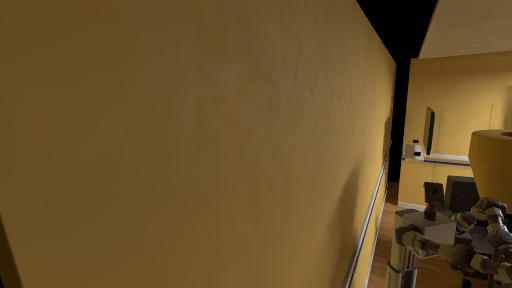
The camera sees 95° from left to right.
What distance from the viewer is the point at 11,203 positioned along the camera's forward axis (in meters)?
0.182

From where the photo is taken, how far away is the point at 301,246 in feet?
2.501

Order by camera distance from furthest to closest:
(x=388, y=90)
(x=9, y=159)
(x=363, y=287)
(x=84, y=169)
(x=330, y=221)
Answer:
1. (x=388, y=90)
2. (x=363, y=287)
3. (x=330, y=221)
4. (x=84, y=169)
5. (x=9, y=159)

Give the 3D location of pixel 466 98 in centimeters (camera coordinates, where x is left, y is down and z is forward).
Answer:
(-330.4, -71.4, 368.2)

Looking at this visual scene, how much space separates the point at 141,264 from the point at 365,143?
1879mm

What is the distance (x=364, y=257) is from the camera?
2488mm

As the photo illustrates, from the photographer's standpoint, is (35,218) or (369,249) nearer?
(35,218)

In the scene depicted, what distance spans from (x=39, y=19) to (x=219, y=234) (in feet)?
1.149

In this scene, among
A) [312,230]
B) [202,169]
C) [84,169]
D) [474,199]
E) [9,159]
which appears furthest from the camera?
[474,199]

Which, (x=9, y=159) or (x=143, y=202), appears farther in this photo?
(x=143, y=202)

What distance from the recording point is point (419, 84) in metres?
3.961

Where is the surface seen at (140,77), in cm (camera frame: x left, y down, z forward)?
(12.9, -7.4, 26.2)

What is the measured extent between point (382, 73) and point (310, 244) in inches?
94.29

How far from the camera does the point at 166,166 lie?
0.300 meters

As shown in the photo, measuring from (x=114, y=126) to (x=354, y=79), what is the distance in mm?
1293

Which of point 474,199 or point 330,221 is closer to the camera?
point 330,221

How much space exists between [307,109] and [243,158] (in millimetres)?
348

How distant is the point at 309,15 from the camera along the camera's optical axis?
2.185ft

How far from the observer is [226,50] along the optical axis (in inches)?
14.94

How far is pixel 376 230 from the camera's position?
11.956 feet

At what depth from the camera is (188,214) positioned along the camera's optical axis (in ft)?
1.109

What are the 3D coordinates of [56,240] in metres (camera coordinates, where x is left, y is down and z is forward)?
(0.177, 0.086, 0.208)

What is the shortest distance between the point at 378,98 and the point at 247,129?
2403mm
